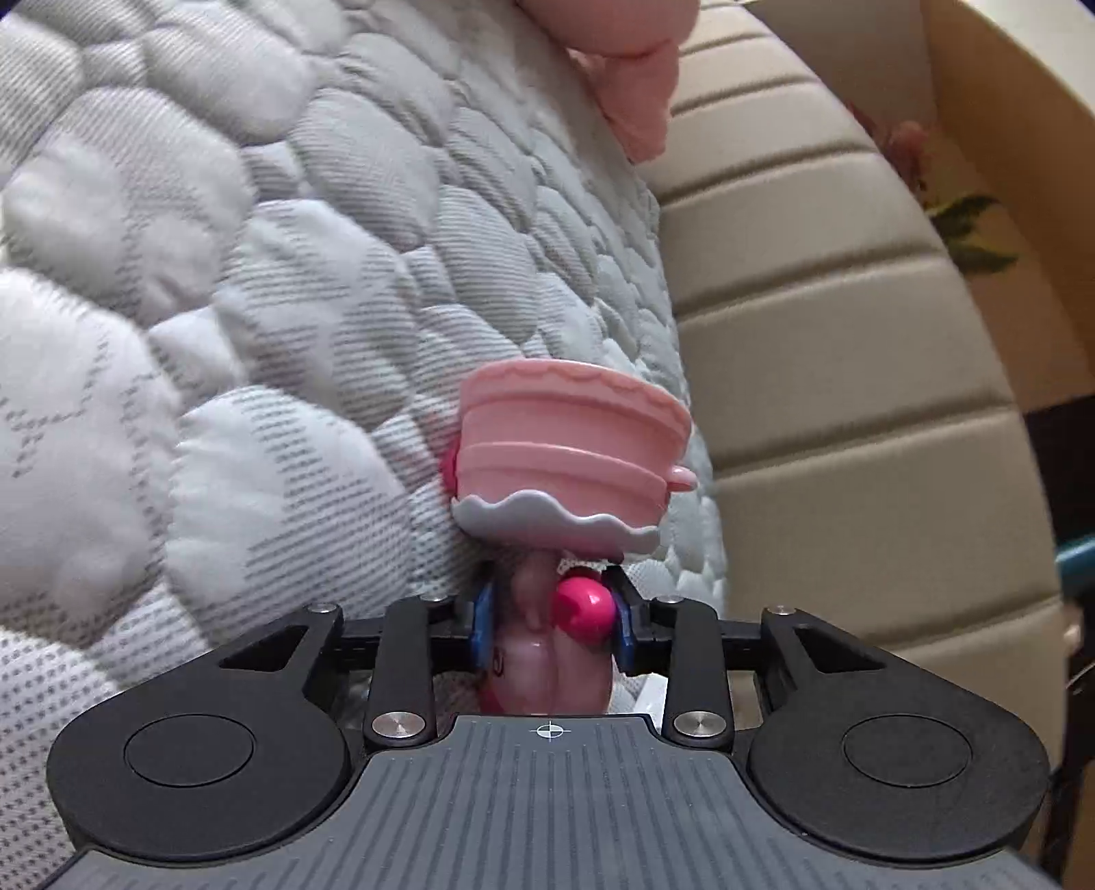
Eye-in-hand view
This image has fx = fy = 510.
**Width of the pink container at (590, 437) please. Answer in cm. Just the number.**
3.5

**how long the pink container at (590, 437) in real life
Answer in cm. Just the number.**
6.0

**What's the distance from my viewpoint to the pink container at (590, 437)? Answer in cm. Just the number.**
12.1

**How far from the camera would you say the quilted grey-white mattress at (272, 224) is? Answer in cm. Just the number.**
11.3

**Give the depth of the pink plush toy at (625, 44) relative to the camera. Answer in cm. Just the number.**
39.7

